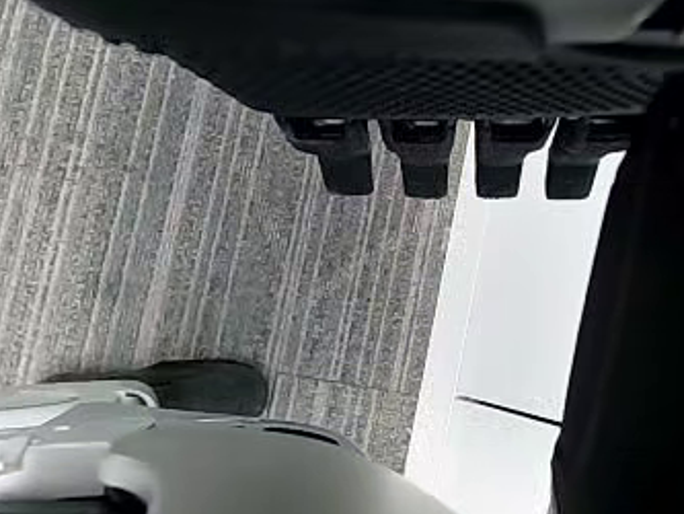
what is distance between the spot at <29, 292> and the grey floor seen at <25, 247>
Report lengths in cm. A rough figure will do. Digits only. 4
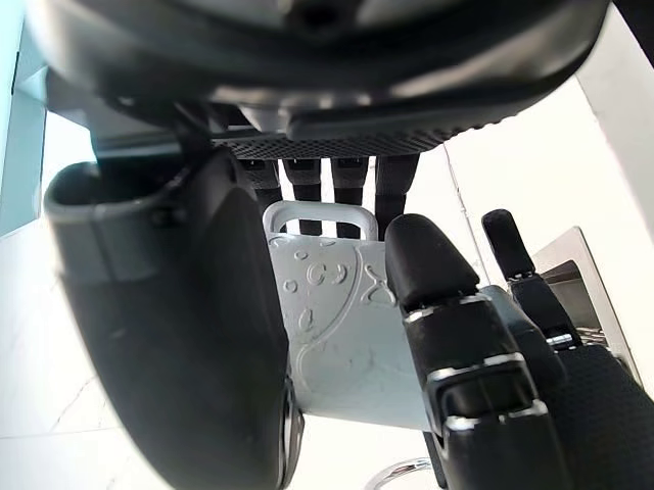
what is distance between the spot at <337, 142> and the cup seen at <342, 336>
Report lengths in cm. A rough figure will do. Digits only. 6
